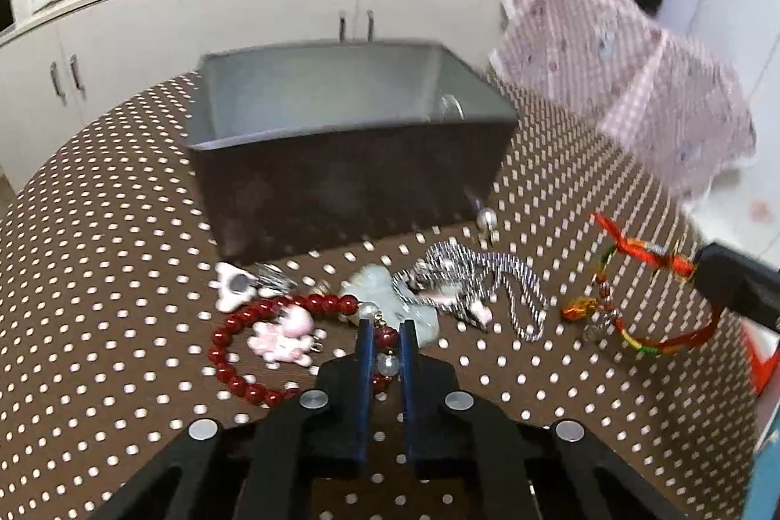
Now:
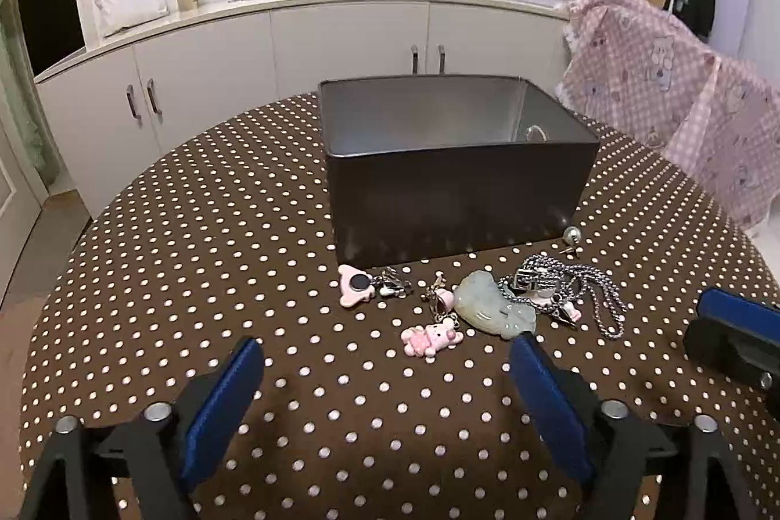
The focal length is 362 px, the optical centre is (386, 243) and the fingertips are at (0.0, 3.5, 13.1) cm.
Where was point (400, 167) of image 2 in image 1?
[280, 155]
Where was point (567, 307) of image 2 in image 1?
[475, 307]
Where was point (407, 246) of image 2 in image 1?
[294, 238]
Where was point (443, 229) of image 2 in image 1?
[336, 217]
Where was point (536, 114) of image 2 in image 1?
[454, 86]
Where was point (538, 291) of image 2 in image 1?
[441, 288]
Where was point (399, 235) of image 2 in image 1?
[284, 227]
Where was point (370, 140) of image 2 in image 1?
[258, 120]
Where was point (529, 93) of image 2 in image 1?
[446, 63]
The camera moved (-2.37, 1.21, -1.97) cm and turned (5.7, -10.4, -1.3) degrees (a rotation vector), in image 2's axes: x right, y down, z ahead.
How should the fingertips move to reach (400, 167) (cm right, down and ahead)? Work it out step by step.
Match in image 1: (280, 155)
Lens distortion: too large to triangulate
Depth by eye ≈ 14.6 cm
Right of the camera = (x - centre x) × depth / focal length = (400 - 386) × 14.6 / 362 = 0.6 cm
Down from the camera = (y - centre y) × depth / focal length = (167 - 243) × 14.6 / 362 = -3.1 cm
From the fingertips = (right, down, depth) - fingertips = (0.6, -3.1, 14.6) - (0.0, 3.5, 13.1) = (0.6, -6.6, 1.5) cm
Between the fingers? no
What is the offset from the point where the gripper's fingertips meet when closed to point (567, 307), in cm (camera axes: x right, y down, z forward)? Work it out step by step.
Match in image 1: (475, 307)
Lens distortion: too large to triangulate
Depth by eye ≈ 15.5 cm
Right of the camera ≈ 8.7 cm
Down from the camera ≈ 3.1 cm
From the fingertips = (right, down, depth) - fingertips = (8.7, 3.1, 15.5) - (0.0, 3.5, 13.1) = (8.7, -0.4, 2.4) cm
Between the fingers? no
